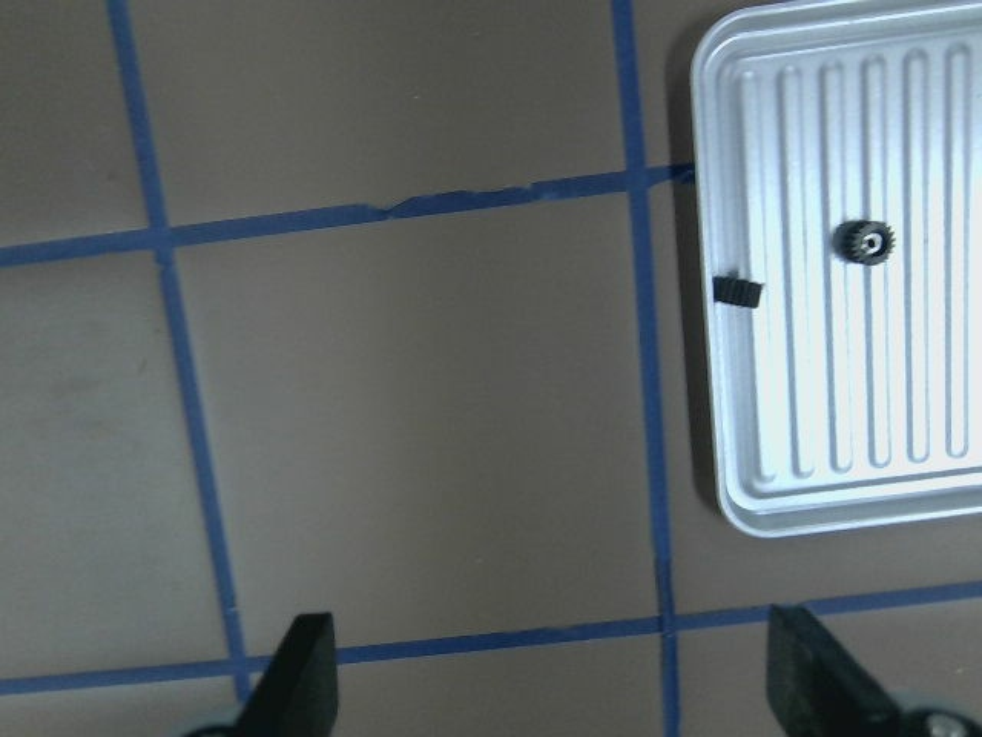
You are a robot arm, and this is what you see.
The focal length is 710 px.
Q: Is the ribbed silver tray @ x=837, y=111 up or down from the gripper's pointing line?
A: To aim directly at the ribbed silver tray @ x=837, y=111, the end effector must shift, in its own frame, up.
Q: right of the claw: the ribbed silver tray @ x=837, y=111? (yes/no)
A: Yes.
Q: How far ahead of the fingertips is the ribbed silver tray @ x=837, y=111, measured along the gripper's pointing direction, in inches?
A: Looks like 8.0 in.
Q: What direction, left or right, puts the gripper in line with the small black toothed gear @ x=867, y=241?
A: right
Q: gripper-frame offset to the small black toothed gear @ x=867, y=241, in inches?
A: Go 6.8 in right, 3.9 in up and 8.0 in forward.
